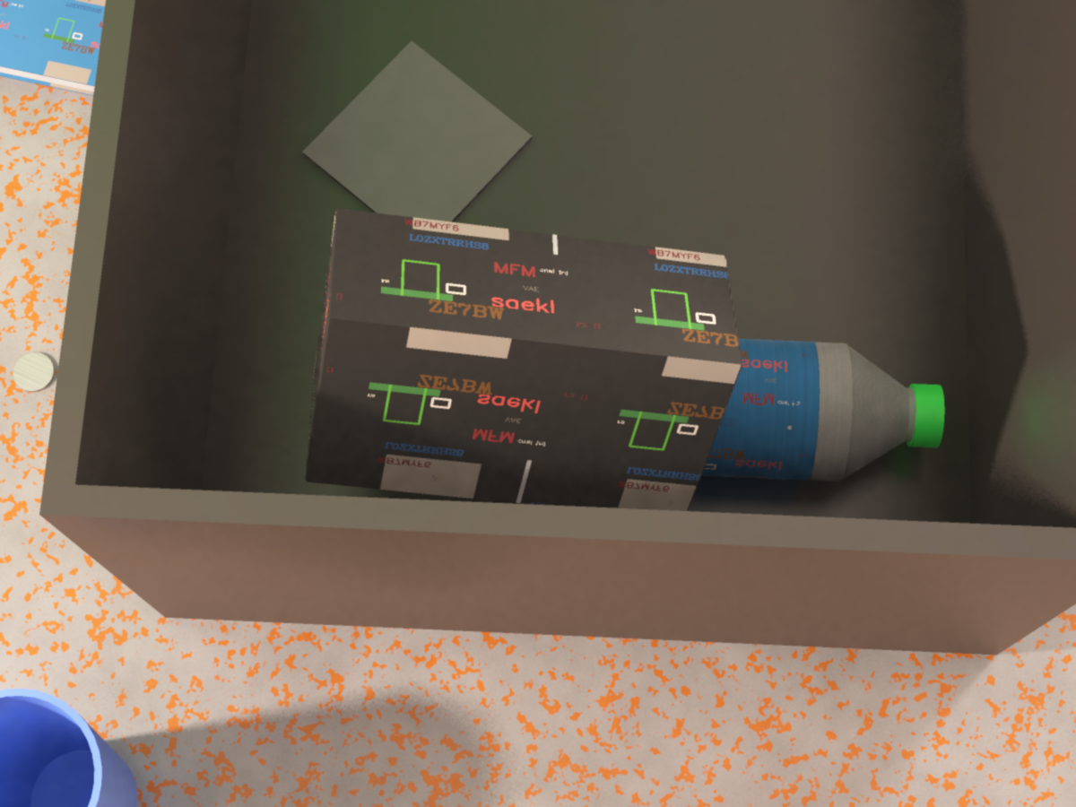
distant one of the box at (518, 365), the coin at (33, 372): the coin
measured distance pixel (1007, 462) to the box at (518, 365): 10in
range the tile at (417, 141) to the coin at (33, 372): 9in
